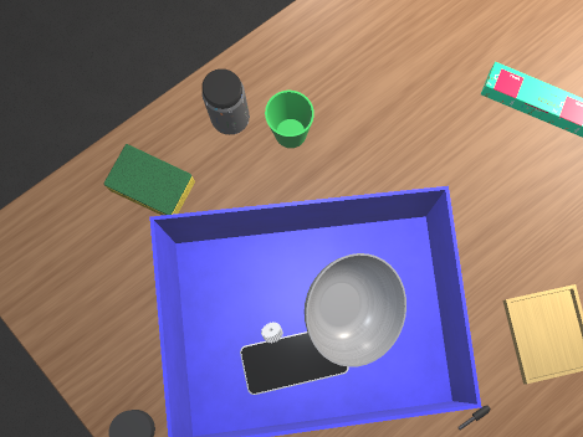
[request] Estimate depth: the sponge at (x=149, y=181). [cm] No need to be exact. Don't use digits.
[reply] one hundred fourteen centimetres
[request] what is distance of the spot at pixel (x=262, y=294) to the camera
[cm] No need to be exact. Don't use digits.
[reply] one hundred fourteen centimetres
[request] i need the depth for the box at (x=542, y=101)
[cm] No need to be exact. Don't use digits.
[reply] one hundred sixteen centimetres
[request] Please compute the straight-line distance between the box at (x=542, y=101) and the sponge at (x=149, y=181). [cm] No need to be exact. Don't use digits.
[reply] sixty-three centimetres
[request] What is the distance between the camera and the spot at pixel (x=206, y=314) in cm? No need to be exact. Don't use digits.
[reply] one hundred thirteen centimetres
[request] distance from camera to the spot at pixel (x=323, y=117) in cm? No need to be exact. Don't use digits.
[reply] one hundred twenty centimetres
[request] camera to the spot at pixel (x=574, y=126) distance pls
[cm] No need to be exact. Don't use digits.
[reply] one hundred sixteen centimetres
